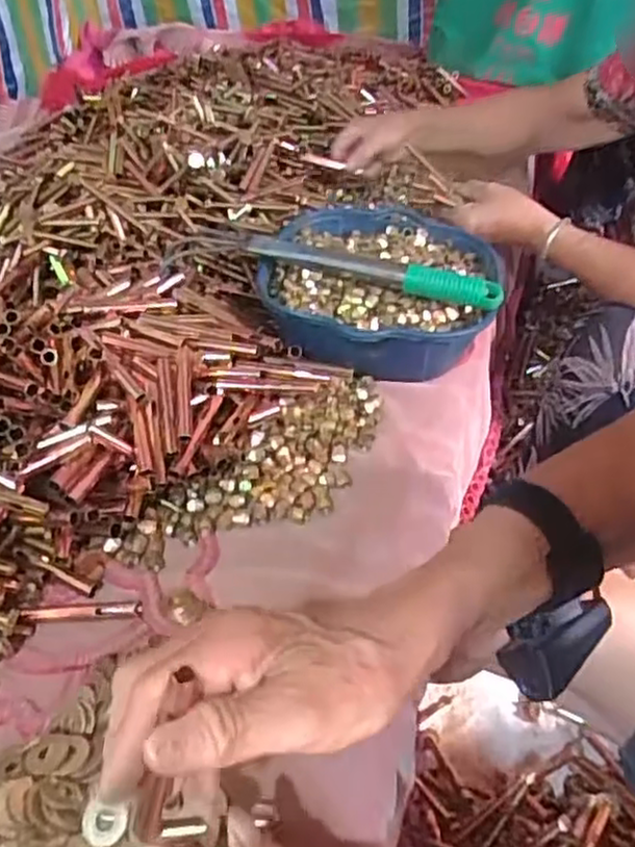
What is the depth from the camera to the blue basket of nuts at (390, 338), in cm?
73.2
